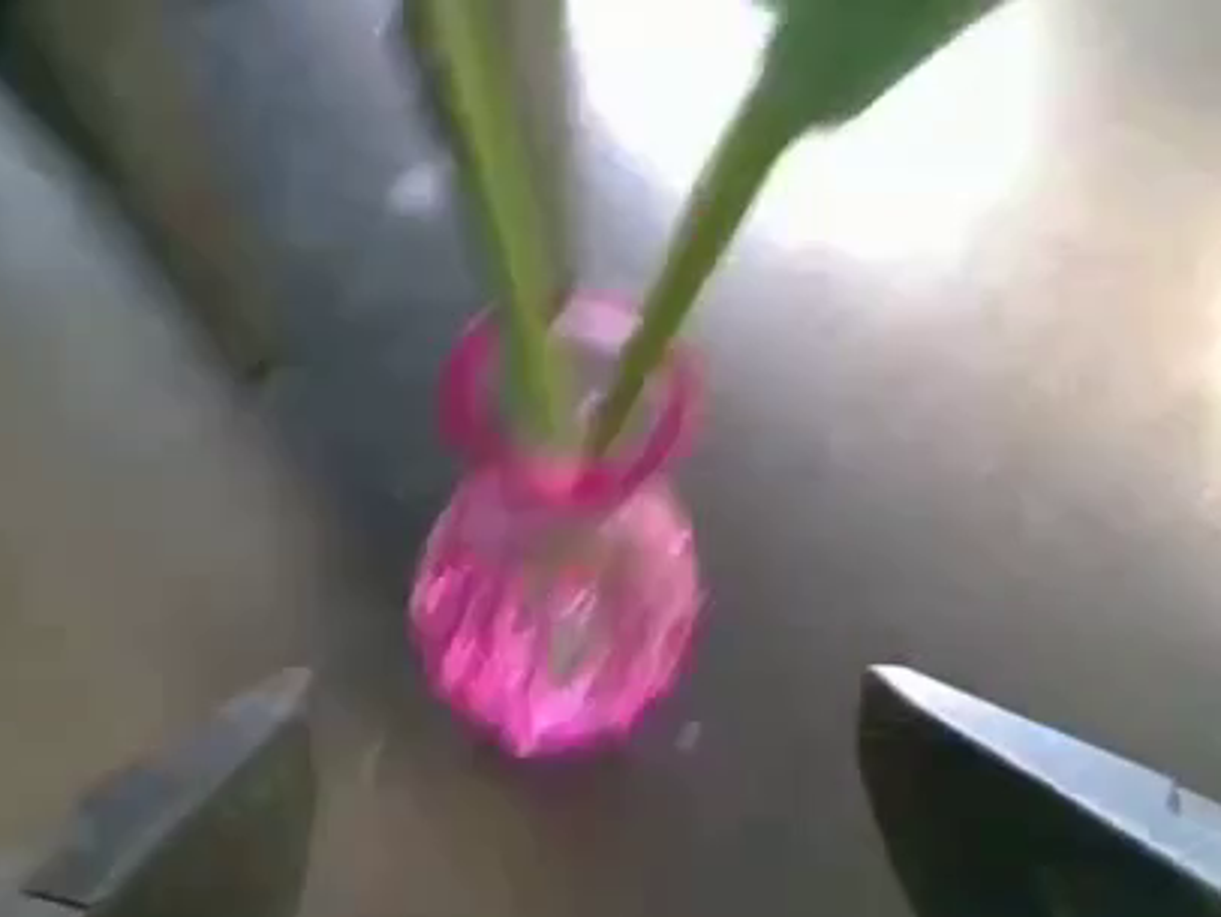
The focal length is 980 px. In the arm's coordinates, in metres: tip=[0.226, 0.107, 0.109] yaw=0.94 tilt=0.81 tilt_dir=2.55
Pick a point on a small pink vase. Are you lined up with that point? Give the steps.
Small pink vase: at (542, 647)
Spot straight below the gripper: (584, 855)
Error right in the image ≈ -0.008 m
Error up in the image ≈ 0.028 m
Image right, in the arm's axes = (cos(yaw), sin(yaw)) = (cos(0.94), sin(0.94)) = (0.590, 0.808)
Image up, in the arm's axes = (-sin(yaw), cos(yaw)) = (-0.808, 0.590)
Move = error right × image right + error up × image up = -0.008 × (0.590, 0.808) + 0.028 × (-0.808, 0.590) = (-0.027, 0.010) m
Goal = tip + move = (0.226, 0.107) + (-0.027, 0.010) = (0.199, 0.117) m
Length of the move = √((-0.027)² + 0.010²) = 0.029 m
Lined up (within 0.02 m)? 0.029 ≥ 0.02, so no
